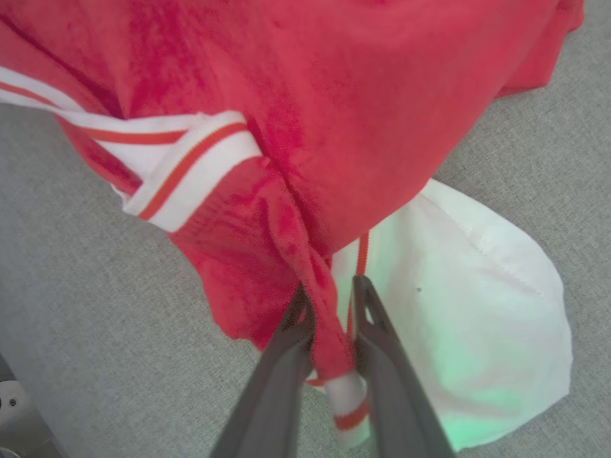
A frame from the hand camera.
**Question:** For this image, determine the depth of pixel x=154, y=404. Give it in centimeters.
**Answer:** 15.4cm.

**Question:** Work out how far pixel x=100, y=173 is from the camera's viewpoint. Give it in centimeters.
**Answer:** 13.3cm.

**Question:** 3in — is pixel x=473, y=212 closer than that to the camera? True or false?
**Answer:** False.

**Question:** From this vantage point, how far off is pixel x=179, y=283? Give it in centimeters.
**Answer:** 16.0cm.

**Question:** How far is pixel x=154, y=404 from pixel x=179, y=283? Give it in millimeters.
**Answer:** 62mm.

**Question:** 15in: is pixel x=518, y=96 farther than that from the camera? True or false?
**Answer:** False.

